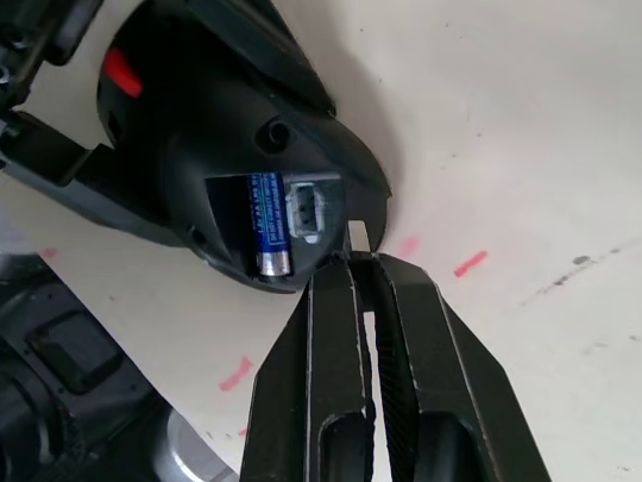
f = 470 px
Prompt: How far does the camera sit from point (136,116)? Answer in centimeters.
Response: Somewhere near 14.4 cm.

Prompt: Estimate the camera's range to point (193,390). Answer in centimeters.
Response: The depth is 20.3 cm.

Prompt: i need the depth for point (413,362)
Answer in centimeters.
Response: The depth is 6.4 cm.

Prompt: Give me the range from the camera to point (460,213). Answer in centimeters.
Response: It's about 14.8 cm away.

